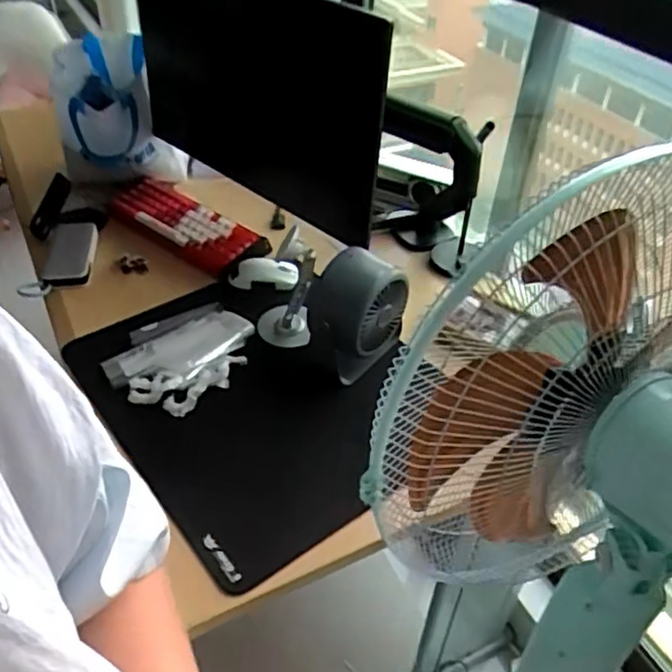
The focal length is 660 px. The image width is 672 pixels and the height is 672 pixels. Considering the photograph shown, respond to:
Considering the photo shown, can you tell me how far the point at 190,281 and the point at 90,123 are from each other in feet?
1.059

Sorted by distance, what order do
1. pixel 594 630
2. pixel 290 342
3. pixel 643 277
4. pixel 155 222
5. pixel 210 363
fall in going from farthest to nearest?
pixel 155 222 > pixel 290 342 > pixel 210 363 > pixel 594 630 > pixel 643 277

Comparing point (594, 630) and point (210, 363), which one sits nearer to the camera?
point (594, 630)

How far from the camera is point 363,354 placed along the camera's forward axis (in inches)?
34.46

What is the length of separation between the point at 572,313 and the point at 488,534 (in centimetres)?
28.2

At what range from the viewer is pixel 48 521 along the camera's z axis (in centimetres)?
28.6

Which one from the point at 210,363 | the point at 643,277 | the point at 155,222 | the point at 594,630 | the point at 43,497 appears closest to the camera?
the point at 43,497

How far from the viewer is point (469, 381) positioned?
0.490m

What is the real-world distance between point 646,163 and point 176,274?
74.5 centimetres

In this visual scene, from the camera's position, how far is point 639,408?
0.572 metres

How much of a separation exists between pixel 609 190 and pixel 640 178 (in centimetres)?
2.7

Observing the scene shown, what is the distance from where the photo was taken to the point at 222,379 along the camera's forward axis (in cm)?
87.3

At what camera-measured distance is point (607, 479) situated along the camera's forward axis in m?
0.594

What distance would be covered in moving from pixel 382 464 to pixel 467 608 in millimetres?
882

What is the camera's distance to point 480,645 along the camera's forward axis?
4.318ft

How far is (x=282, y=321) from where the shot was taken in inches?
38.03

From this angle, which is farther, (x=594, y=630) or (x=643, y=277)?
(x=594, y=630)

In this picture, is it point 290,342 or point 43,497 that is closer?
point 43,497

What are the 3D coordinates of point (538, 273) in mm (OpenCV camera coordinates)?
(154, -47, 501)

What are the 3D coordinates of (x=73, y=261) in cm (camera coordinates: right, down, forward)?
(-42.8, -12.1, 107.5)

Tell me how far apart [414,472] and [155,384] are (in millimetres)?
441

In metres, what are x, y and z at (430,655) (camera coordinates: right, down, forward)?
(0.184, 0.625, 1.291)

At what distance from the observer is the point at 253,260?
0.998m
